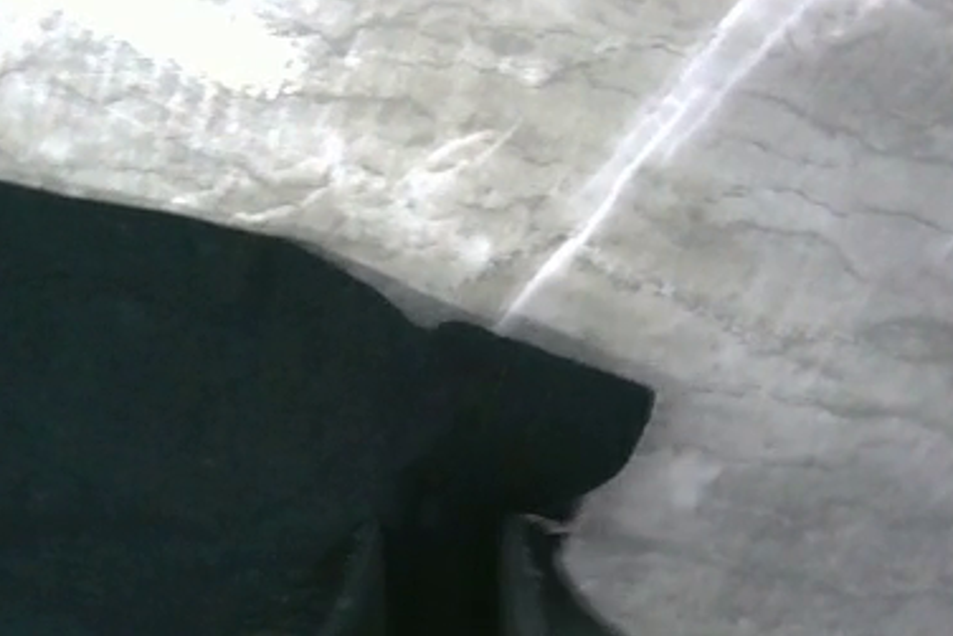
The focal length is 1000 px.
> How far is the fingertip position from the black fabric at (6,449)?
About 66 mm
